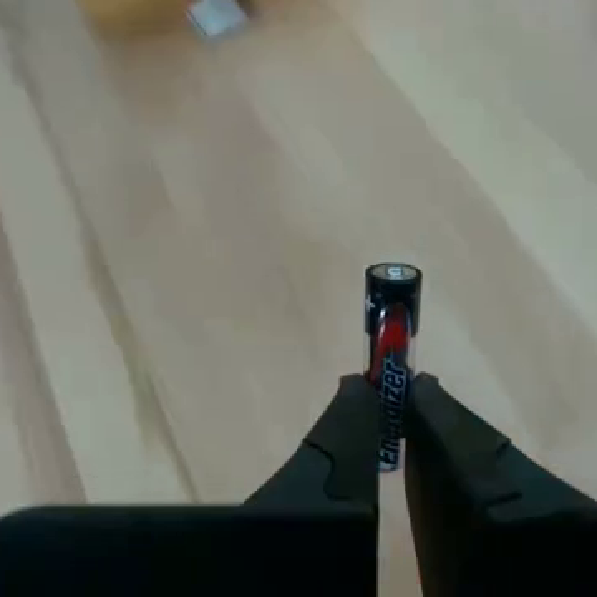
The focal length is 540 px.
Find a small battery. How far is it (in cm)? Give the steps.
Position in the image: (393, 279)
Opposite edges: (393, 264), (393, 470)
Apparent span = 470 - 264 = 206 px
Actual span ≈ 3.8 cm
Depth = focal length × actual span / apparent span = 540 × 3.8 / 206 = 10.0 cm
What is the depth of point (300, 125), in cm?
29.2
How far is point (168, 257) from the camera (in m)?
0.275
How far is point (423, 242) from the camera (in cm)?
25.8
